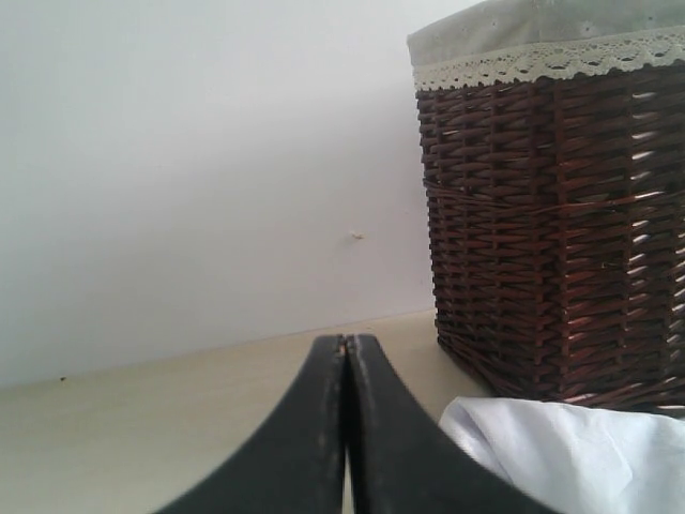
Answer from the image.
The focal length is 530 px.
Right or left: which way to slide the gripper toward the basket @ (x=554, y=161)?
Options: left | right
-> right
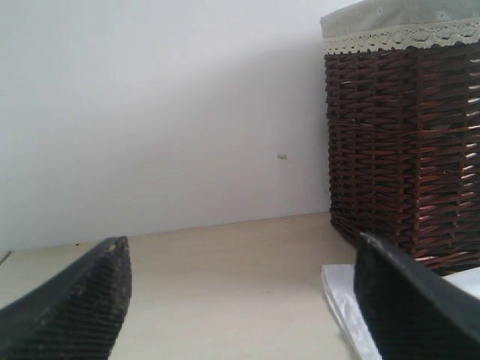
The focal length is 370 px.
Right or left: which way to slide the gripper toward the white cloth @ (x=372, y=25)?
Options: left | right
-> right
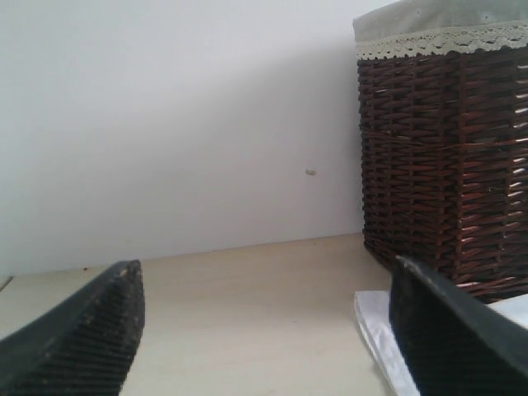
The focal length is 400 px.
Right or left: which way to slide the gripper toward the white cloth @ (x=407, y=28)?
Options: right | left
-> right
